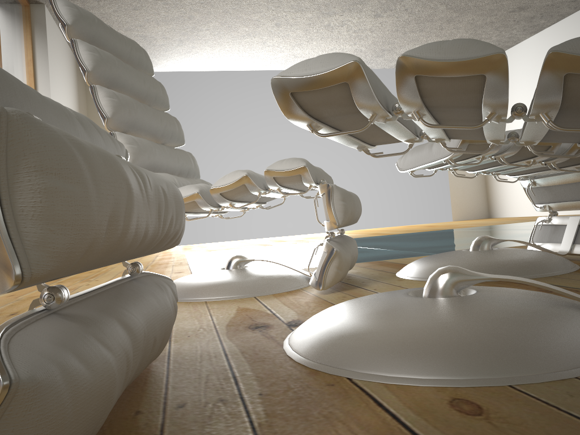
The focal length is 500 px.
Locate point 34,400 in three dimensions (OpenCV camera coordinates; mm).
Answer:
(-170, 132, 334)

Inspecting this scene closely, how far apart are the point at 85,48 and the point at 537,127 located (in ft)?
4.34

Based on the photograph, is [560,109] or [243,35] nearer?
[560,109]

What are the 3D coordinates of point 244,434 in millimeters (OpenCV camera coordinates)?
(-45, 230, 498)

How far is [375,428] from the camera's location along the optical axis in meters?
0.49

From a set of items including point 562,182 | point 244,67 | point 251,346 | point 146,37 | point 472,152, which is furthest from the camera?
point 244,67

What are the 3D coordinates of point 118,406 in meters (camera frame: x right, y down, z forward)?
(-0.21, 0.25, 0.61)

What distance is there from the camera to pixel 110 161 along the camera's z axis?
17.3 inches

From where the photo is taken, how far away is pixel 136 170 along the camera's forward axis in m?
0.56

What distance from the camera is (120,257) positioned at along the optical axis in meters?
0.52

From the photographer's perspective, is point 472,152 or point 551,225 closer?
point 472,152

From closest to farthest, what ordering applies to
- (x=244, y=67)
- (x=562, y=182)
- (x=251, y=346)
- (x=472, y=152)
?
(x=251, y=346)
(x=472, y=152)
(x=562, y=182)
(x=244, y=67)

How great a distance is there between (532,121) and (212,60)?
650cm

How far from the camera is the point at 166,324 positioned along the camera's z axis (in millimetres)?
703

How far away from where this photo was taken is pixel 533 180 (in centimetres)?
180

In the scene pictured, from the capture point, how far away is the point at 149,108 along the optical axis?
5.77 feet

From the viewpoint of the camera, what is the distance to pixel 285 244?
14.9 ft

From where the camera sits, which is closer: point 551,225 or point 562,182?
point 562,182

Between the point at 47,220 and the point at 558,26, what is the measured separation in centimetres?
735

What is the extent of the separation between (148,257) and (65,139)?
4134mm

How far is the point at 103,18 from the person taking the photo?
5.18 metres

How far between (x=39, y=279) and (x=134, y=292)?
0.34 meters

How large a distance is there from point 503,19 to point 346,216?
19.1ft
